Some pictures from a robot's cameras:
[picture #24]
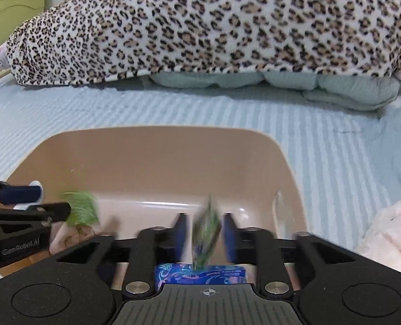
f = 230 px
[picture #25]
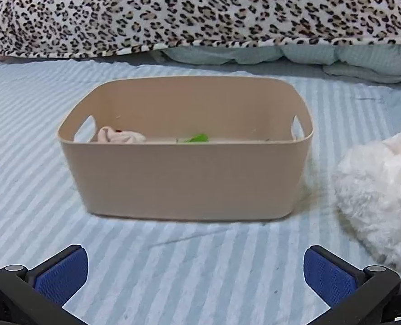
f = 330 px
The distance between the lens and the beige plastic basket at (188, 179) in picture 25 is 35.9 cm.
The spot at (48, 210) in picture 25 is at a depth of 41.9 cm.
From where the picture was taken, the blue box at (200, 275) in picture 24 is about 20.0 cm away.
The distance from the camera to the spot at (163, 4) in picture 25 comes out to 74.8 cm.
